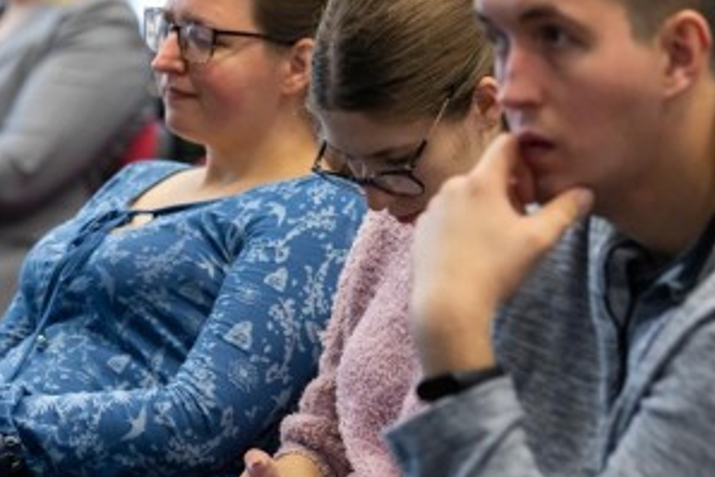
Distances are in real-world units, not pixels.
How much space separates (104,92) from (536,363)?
3660 millimetres

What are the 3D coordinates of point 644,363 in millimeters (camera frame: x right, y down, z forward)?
(205, 89, 2906)

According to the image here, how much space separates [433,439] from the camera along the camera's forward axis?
9.31ft

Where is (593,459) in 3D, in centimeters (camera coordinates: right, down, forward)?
(18, 16, 303)

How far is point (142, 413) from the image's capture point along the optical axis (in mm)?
4295

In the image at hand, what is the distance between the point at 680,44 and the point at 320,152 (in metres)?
1.55

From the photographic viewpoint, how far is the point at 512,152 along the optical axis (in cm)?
299

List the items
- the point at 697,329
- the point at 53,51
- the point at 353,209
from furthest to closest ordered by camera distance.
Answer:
1. the point at 53,51
2. the point at 353,209
3. the point at 697,329

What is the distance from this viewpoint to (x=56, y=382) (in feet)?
15.0

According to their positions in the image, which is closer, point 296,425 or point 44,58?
point 296,425

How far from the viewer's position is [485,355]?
9.42 feet

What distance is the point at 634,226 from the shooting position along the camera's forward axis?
297 cm

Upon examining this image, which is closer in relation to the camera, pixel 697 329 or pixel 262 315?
pixel 697 329

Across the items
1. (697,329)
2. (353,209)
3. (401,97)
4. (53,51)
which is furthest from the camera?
(53,51)

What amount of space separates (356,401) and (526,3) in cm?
107

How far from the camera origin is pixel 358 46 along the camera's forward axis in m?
3.67

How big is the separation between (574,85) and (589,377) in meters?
0.27

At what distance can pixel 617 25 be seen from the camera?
115 inches

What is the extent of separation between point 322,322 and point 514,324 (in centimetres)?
117

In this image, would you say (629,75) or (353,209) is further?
(353,209)

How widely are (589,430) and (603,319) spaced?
0.27 ft

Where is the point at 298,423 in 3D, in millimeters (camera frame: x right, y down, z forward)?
(-60, 188, 4132)

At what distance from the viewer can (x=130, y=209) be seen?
4.74 m
